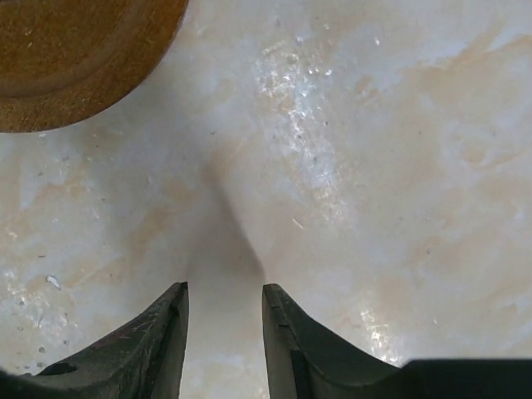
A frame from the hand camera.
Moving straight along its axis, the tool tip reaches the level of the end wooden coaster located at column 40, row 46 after 31 mm.
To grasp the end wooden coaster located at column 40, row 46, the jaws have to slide left.
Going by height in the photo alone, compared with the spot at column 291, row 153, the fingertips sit lower.
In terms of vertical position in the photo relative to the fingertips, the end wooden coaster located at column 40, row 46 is further up.
